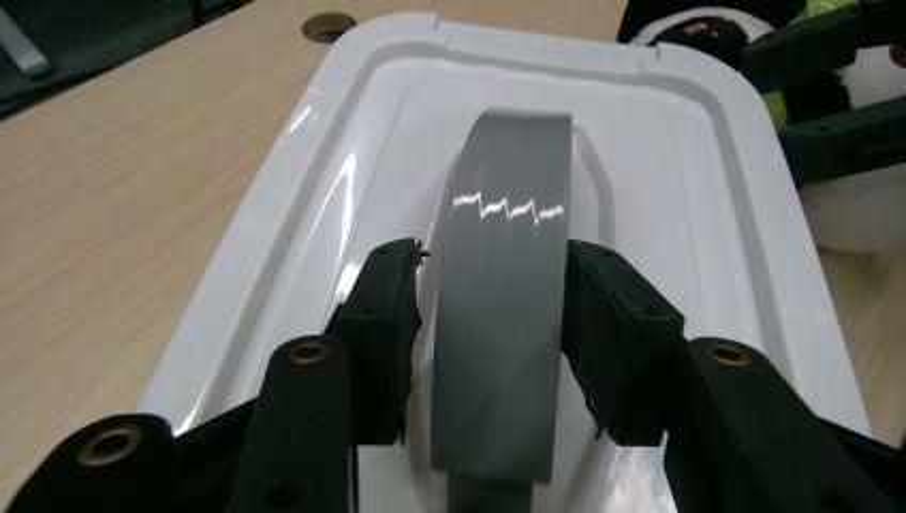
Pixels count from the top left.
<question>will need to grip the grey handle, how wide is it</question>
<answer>1.0 inches wide.</answer>
